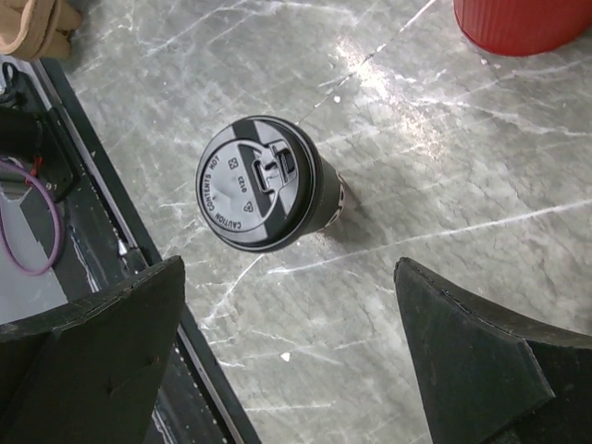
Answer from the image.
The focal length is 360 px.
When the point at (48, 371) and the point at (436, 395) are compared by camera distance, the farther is the point at (436, 395).
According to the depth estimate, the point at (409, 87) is 0.306 m from the camera.
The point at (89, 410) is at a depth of 0.083 m.
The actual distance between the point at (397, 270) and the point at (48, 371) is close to 0.117 m.
